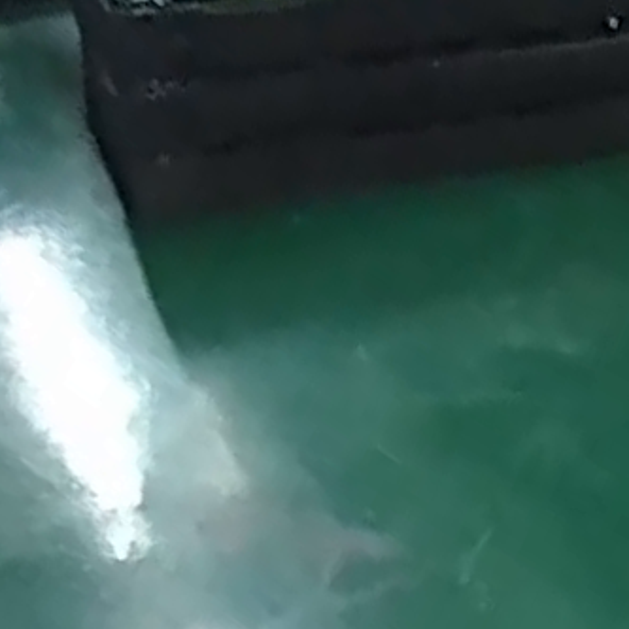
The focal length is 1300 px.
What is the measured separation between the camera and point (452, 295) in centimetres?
44.5

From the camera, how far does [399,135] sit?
48.7cm

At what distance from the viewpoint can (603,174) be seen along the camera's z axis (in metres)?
0.499

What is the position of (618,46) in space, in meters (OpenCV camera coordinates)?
(0.118, -0.104, 0.500)

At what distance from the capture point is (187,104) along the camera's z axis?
1.505 feet

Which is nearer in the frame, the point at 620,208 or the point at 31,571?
the point at 31,571

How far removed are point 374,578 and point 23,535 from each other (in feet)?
0.304

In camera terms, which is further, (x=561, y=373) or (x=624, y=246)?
(x=624, y=246)

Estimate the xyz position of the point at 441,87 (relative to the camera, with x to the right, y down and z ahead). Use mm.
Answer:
(47, -85, 485)

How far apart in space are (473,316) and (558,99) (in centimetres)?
11.8

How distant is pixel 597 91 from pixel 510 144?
4.1 cm

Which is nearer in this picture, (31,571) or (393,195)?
(31,571)

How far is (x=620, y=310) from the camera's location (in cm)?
43.1

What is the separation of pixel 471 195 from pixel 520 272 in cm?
5.1

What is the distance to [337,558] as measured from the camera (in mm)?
341

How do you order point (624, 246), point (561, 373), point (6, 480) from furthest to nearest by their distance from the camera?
point (624, 246) > point (561, 373) > point (6, 480)

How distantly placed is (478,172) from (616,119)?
0.062m

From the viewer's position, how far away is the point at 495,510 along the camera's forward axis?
35.8 cm

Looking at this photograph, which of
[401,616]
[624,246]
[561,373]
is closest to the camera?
[401,616]

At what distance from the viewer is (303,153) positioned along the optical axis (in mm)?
471

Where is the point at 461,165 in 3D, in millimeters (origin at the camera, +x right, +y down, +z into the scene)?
(57, -58, 502)

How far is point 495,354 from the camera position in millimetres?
415

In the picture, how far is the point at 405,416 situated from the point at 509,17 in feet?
0.574
